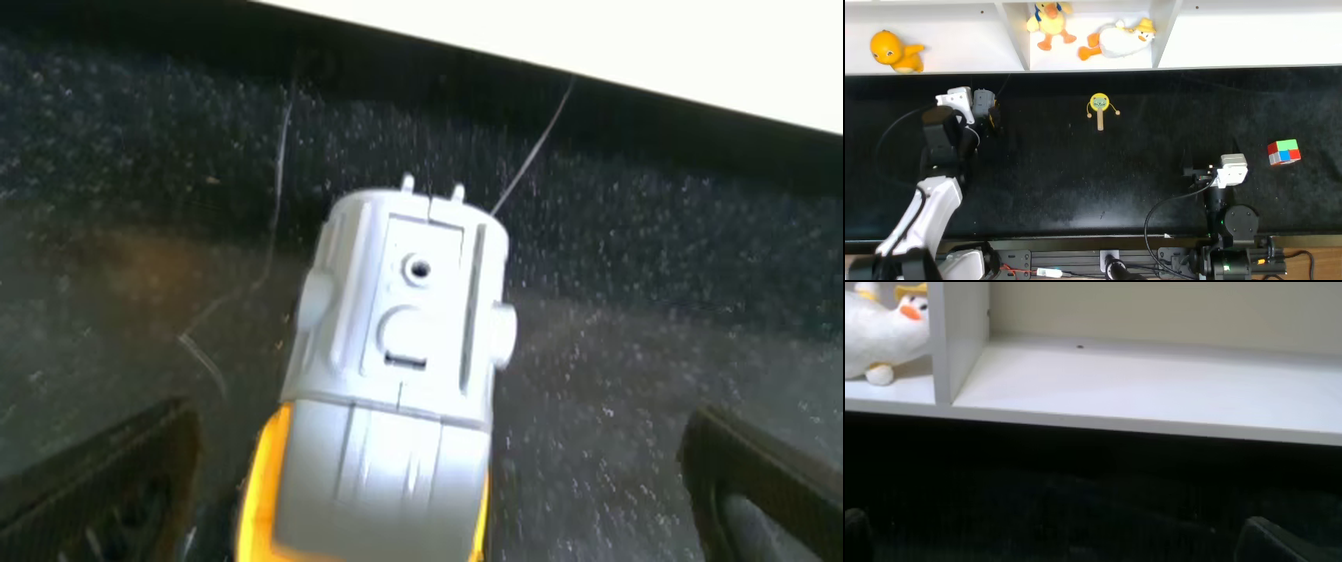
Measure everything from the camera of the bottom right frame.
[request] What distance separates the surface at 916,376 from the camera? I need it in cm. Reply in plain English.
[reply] The estimated depth of the surface at 916,376 from the camera is 32 cm.
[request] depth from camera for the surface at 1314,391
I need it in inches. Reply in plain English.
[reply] From where the picture was taken, the surface at 1314,391 is about 16 in away.
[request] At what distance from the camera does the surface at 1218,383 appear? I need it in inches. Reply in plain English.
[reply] Looking through the camera, the surface at 1218,383 is about 16 in away.
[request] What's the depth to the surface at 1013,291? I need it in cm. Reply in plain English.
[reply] The surface at 1013,291 has a depth from the camera of 44 cm.
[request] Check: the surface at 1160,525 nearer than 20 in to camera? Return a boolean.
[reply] True
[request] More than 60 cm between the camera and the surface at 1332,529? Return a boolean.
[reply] False
